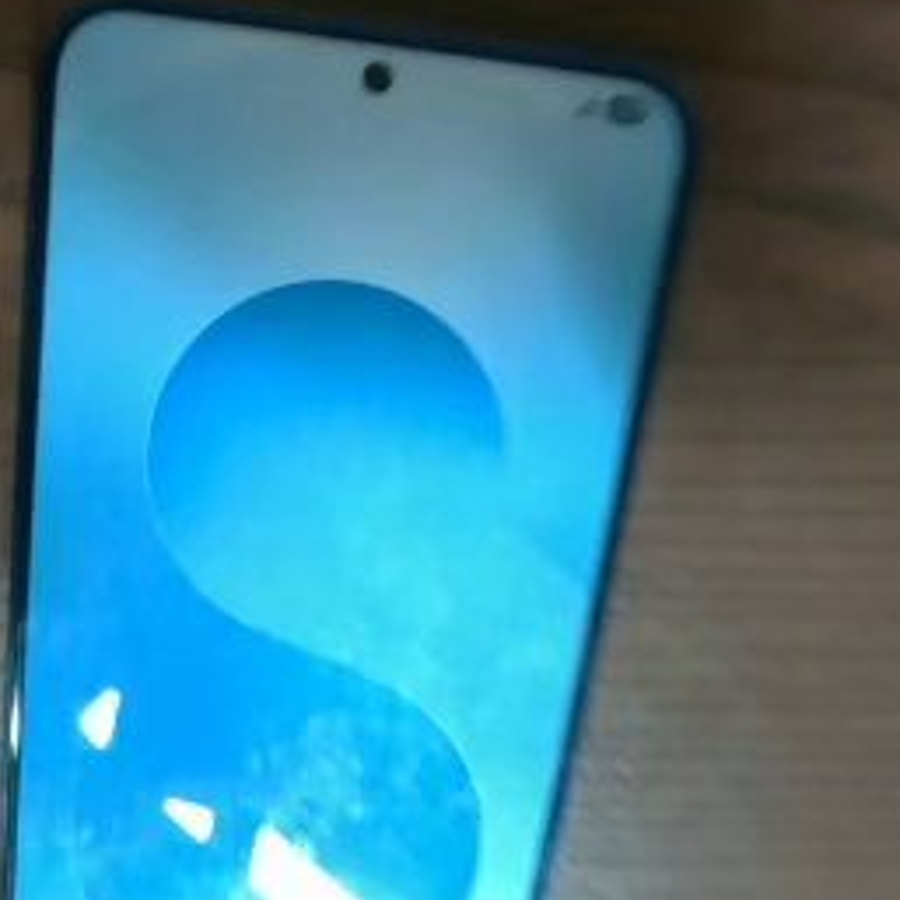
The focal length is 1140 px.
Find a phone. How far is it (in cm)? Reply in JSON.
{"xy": [358, 215], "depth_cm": 13.0}
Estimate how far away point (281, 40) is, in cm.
12.4
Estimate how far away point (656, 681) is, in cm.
15.8
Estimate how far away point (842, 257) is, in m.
0.14
